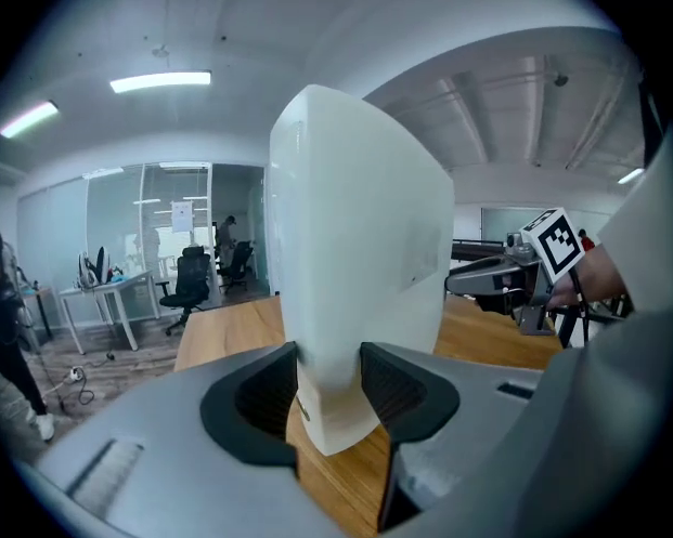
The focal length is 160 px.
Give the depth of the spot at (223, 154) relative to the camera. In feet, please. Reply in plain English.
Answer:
Estimated at 6.4 feet.
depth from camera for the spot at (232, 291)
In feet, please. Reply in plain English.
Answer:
That's 10.2 feet.
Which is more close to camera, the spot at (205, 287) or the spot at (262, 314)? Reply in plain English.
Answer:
The spot at (262, 314), by the look of it.
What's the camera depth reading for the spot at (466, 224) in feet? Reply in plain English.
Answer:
About 17.5 feet from the camera.
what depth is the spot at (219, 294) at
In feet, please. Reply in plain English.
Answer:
Somewhere near 7.7 feet.
